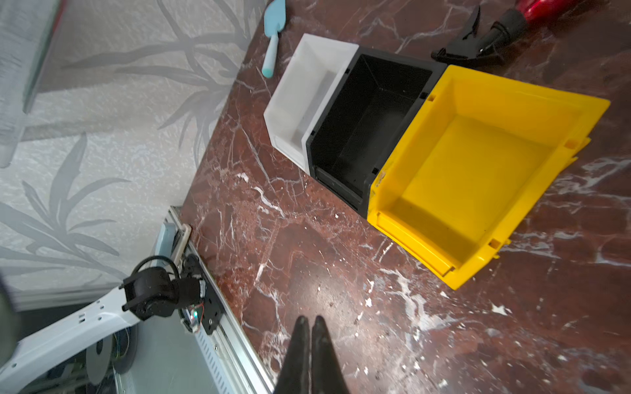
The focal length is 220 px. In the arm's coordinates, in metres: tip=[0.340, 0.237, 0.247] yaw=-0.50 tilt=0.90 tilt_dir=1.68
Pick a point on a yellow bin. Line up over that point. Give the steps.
Yellow bin: at (460, 191)
Going straight down, the gripper lands at: (413, 276)
Gap right in the picture ≈ 0.063 m
Gap up in the picture ≈ 0.095 m
Picture right, in the arm's axes = (cos(yaw), sin(yaw)) = (cos(-0.50), sin(-0.50)) = (0.878, -0.479)
Picture up, in the arm's axes = (-sin(yaw), cos(yaw)) = (0.479, 0.878)
Move = gap right * picture right + gap up * picture up = 0.063 * (0.878, -0.479) + 0.095 * (0.479, 0.878) = (0.101, 0.053) m
Target = tip + move = (0.340, 0.237) + (0.101, 0.053) = (0.441, 0.290) m
Distance to move = sqrt(0.101^2 + 0.053^2) = 0.114 m
Lined up already (within 0.02 m)? 0.114 >= 0.02, so no
